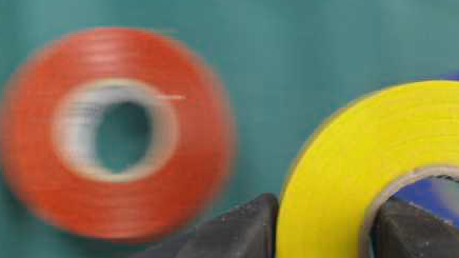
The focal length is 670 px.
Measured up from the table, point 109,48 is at 0.8 inches.
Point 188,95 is 0.8 inches above the table.
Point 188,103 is 0.8 inches above the table.
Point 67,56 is 0.8 inches above the table.
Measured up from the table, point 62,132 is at 0.7 inches.
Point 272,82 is 0.0 inches above the table.
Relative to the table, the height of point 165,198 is 0.8 inches.
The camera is 9.4 inches above the table.
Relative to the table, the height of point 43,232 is 0.0 inches.
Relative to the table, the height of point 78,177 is 0.7 inches.
